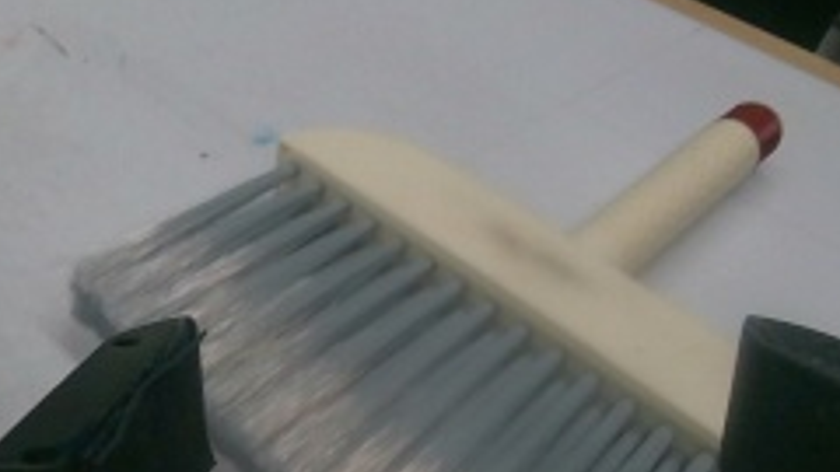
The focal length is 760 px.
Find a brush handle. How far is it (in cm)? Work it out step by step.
Location: (645, 218)
Edges: (664, 163), (703, 212)
Span in the image = √((703 - 664)² + (212 - 163)²) = 63 px
Physical span ≈ 2.0 cm
Distance from the camera = focal length × physical span / span in the image = 760 × 2.0 / 63 = 24.1 cm
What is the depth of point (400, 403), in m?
0.157
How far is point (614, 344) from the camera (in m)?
0.169
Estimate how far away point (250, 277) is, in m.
0.173
